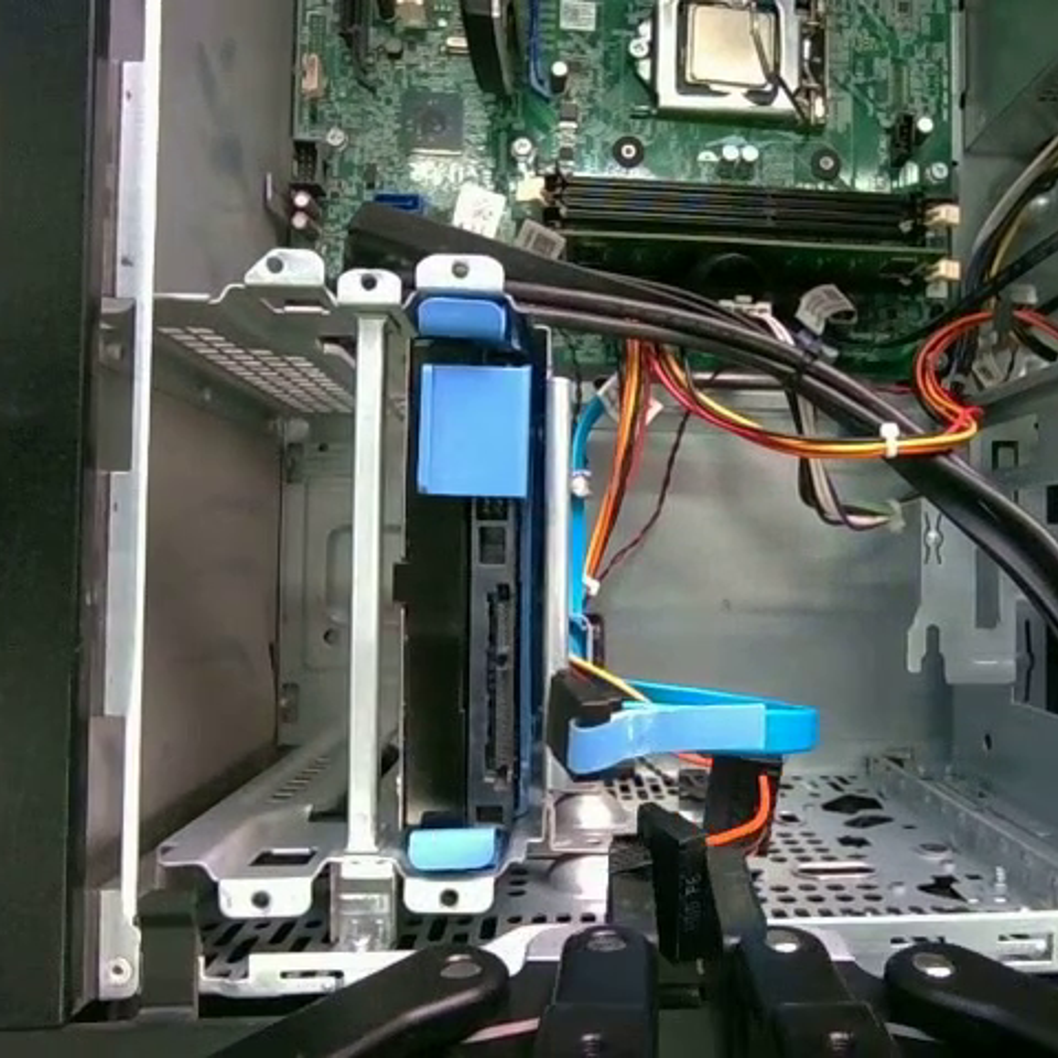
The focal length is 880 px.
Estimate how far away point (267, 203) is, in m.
0.282
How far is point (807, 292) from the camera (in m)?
0.307
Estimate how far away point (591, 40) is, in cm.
32.0
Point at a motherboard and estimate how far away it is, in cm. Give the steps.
Position in the image: (719, 148)
Opposite edges: (292, 186), (951, 186)
Span in pixels = 951 - 292 = 659 px
Actual span ≈ 24.1 cm
Depth = focal length × actual span / span in pixels = 880 × 24.1 / 659 = 32.2 cm
